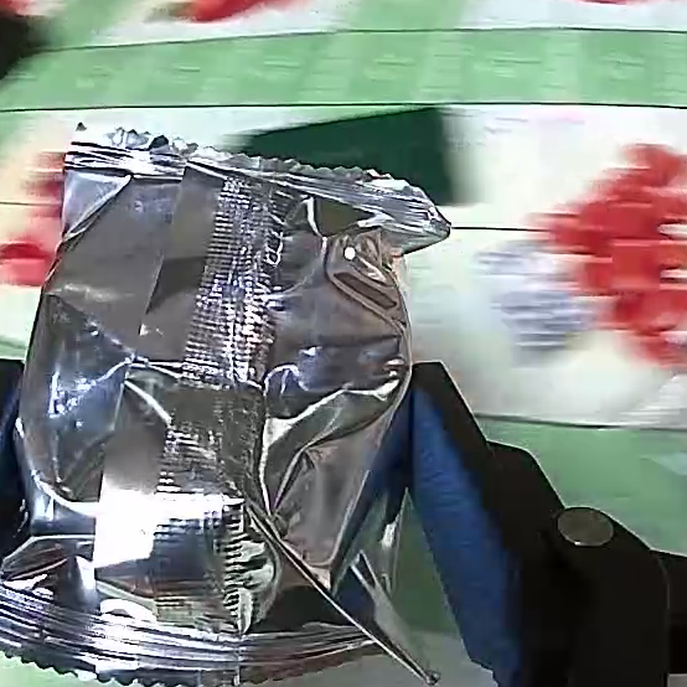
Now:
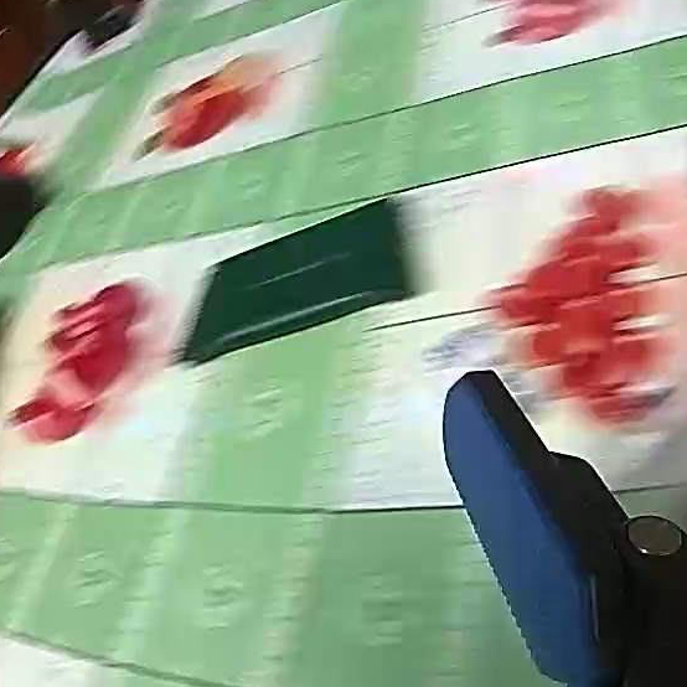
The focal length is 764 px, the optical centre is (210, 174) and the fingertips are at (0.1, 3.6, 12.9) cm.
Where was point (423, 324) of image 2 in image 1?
[469, 232]
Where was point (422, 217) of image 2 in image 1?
[467, 132]
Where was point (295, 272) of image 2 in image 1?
[333, 156]
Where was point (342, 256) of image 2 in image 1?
[384, 151]
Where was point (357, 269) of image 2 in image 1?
[400, 167]
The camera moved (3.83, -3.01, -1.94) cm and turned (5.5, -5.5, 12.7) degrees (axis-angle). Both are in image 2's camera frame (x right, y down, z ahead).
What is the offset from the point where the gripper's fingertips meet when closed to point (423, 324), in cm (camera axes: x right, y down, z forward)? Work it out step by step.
In image 1: (469, 232)
Lens distortion: small
Corrected for the turn = (469, 232) rotated by (-5.5, 5.5, -12.7) degrees = (571, 240)
Disparity in x = 571 - 423 = 148 px
Pixels from centre = 571 - 210 = 361 px
Depth = (focal length * move right - pixels from centre * move ahead) / disparity = (764 * 3.83 - 361 * (-1.94)) / 148 = (2926.12 - (-700.34)) / 148 = 3626.46 / 148 = 24.5 cm
Right of the camera: about 7.1 cm
Down from the camera: about 5.0 cm
Offset = (right, down, depth) - fingertips = (7.1, 5.0, 24.5) - (0.1, 3.6, 12.9) = (7.0, 1.4, 11.6) cm
If I closed now, would that point be between the fingertips? no
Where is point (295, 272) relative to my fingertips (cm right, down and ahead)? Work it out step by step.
In image 1: (333, 156)
Lens distortion: small
Corrected for the turn = (333, 156) rotated by (-5.5, 5.5, -12.7) degrees = (410, 194)
Disparity in x = 410 - 295 = 115 px
Pixels from centre = 410 - 210 = 200 px
Depth = (focal length * move right - pixels from centre * move ahead) / disparity = (764 * 3.83 - 200 * (-1.94)) / 115 = (2926.12 - (-388)) / 115 = 3314.12 / 115 = 28.8 cm
Right of the camera = (x - centre x) * depth / focal length = (295 - 210) * 28.8 / 764 = 3.2 cm
Down from the camera = (y - centre y) * depth / focal length = (272 - 174) * 28.8 / 764 = 3.7 cm
Offset = (right, down, depth) - fingertips = (3.2, 3.7, 28.8) - (0.1, 3.6, 12.9) = (3.1, 0.1, 15.9) cm
If I closed now, would that point be between the fingertips? no
